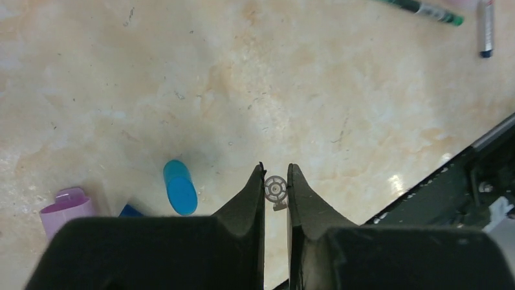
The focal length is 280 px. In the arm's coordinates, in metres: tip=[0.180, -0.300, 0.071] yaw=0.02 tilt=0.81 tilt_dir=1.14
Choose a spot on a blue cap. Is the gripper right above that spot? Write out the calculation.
Blue cap: at (180, 188)
Where the gripper would land: (245, 149)
Gap right in the picture ≈ -0.047 m
Gap up in the picture ≈ -0.013 m
Picture right, in the arm's axes = (cos(yaw), sin(yaw)) = (cos(0.02), sin(0.02)) = (1.000, 0.020)
Picture up, in the arm's axes = (-sin(yaw), cos(yaw)) = (-0.020, 1.000)
Move = gap right × picture right + gap up × picture up = -0.047 × (1.000, 0.020) + (-0.013) × (-0.020, 1.000) = (-0.047, -0.014) m
Goal = tip + move = (0.180, -0.300) + (-0.047, -0.014) = (0.133, -0.314) m
Length of the move = √((-0.047)² + (-0.014)²) = 0.049 m
Lined up (within 0.02 m)? 0.049 ≥ 0.02, so no
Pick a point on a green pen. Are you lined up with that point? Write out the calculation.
Green pen: at (422, 8)
Where the gripper would land: (245, 149)
Gap right in the picture ≈ 0.153 m
Gap up in the picture ≈ 0.110 m
Picture right, in the arm's axes = (cos(yaw), sin(yaw)) = (cos(0.02), sin(0.02)) = (1.000, 0.020)
Picture up, in the arm's axes = (-sin(yaw), cos(yaw)) = (-0.020, 1.000)
Move = gap right × picture right + gap up × picture up = 0.153 × (1.000, 0.020) + 0.110 × (-0.020, 1.000) = (0.151, 0.113) m
Goal = tip + move = (0.180, -0.300) + (0.151, 0.113) = (0.331, -0.187) m
Length of the move = √(0.151² + 0.113²) = 0.189 m
Lined up (within 0.02 m)? 0.189 ≥ 0.02, so no
